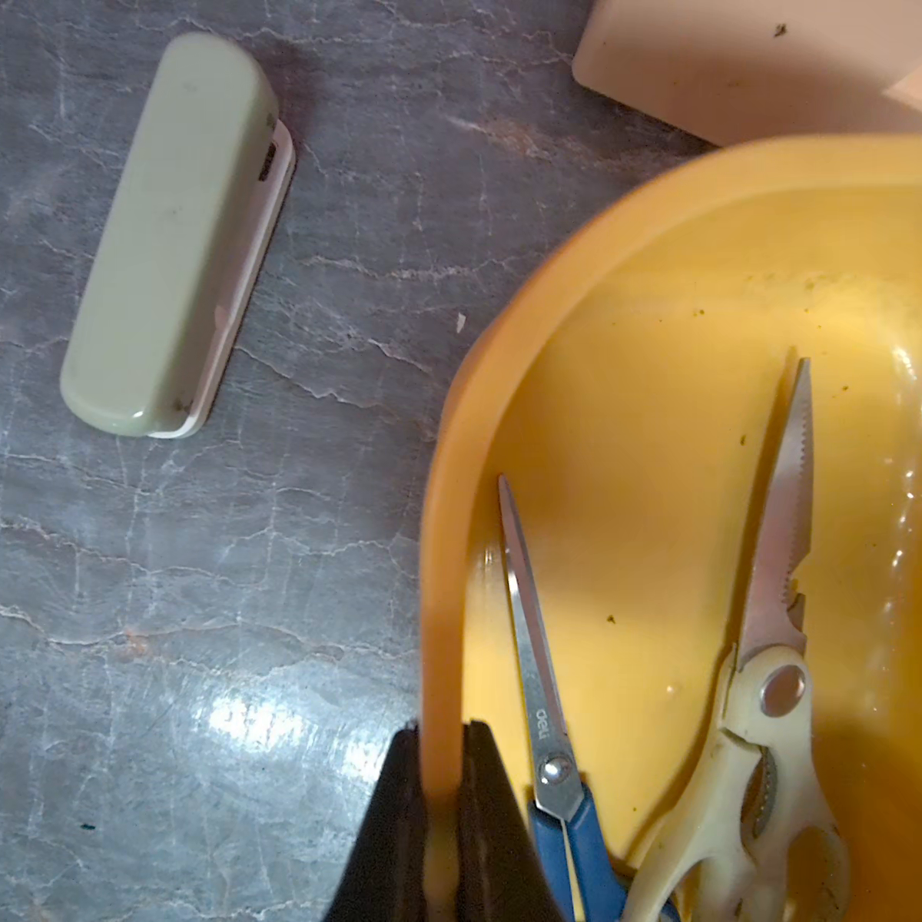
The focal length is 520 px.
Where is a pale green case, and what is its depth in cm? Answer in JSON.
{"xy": [181, 239], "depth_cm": 13.9}
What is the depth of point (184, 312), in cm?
14.1
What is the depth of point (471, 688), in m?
0.148
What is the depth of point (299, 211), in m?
0.179
